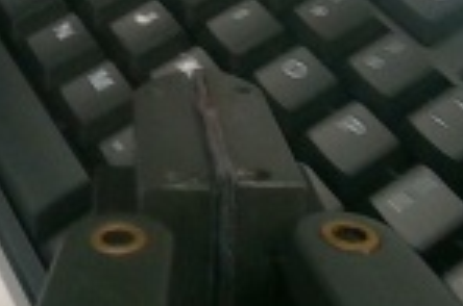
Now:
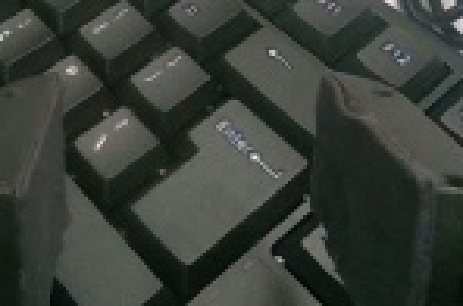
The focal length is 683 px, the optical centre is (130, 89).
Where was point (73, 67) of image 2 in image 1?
hidden
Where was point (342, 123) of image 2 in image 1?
on the gripper
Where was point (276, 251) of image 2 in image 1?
out of view
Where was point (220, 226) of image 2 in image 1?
out of view
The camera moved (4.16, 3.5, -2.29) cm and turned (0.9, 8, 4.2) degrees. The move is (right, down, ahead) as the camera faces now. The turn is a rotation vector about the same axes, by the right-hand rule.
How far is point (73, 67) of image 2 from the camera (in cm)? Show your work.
Same point in image 1: hidden, so can't triangulate
Estimated depth: about 15.4 cm
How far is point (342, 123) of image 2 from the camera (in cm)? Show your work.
Same point in image 1: it moves with the camera, so can't triangulate
Estimated depth: about 8.7 cm
